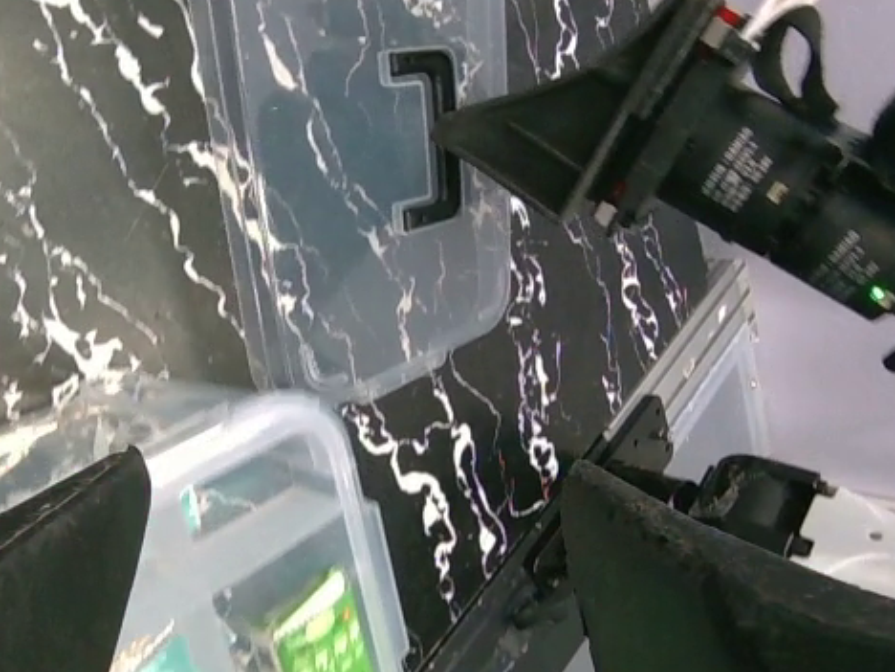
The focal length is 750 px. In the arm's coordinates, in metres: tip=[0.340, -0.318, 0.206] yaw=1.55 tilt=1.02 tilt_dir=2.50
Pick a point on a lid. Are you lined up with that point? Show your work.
Lid: pixel (345, 29)
Spot straight below the gripper: (170, 428)
Offset right in the picture ≈ 0.160 m
Offset up in the picture ≈ 0.167 m
Picture right, in the arm's axes = (cos(yaw), sin(yaw)) = (cos(1.55), sin(1.55)) = (0.021, 1.000)
Picture up, in the arm's axes = (-sin(yaw), cos(yaw)) = (-1.000, 0.021)
Move = offset right × picture right + offset up × picture up = 0.160 × (0.021, 1.000) + 0.167 × (-1.000, 0.021) = (-0.164, 0.164) m
New position = tip + move = (0.340, -0.318) + (-0.164, 0.164) = (0.176, -0.154) m
Length of the move = √((-0.164)² + 0.164²) = 0.232 m
Lined up (within 0.02 m)? 0.232 ≥ 0.02, so no
